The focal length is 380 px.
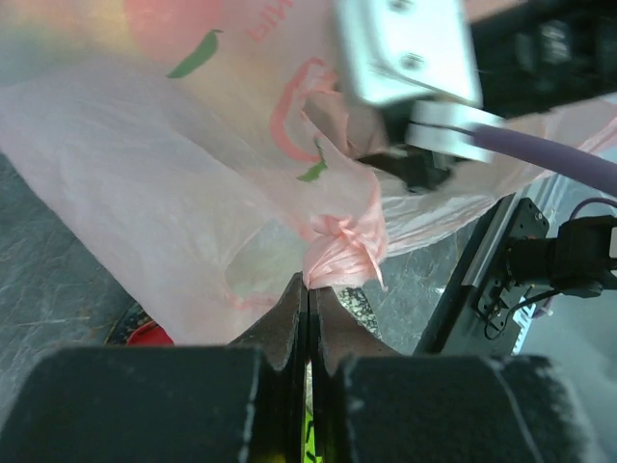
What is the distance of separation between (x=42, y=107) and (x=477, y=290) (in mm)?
507

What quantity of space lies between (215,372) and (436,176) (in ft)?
0.588

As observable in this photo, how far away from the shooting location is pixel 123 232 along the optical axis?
295 mm

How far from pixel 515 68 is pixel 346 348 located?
0.160 meters

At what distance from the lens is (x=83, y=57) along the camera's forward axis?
0.934ft

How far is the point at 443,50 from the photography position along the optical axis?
0.131 metres

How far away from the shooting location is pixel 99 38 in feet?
0.933

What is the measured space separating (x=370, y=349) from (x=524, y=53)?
159 mm

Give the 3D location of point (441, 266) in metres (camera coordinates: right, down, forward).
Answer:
(0.162, 0.043, 0.480)

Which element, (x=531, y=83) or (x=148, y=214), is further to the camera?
(x=148, y=214)

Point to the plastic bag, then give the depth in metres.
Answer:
[146, 184], 0.301 metres

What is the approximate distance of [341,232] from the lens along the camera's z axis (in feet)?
0.434

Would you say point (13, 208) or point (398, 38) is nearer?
point (398, 38)

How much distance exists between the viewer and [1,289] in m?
0.275

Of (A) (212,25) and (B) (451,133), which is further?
(A) (212,25)

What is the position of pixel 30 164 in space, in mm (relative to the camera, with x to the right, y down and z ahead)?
(-212, -51, 280)

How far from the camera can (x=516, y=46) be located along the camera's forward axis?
0.550 feet

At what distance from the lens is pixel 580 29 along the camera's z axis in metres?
0.158
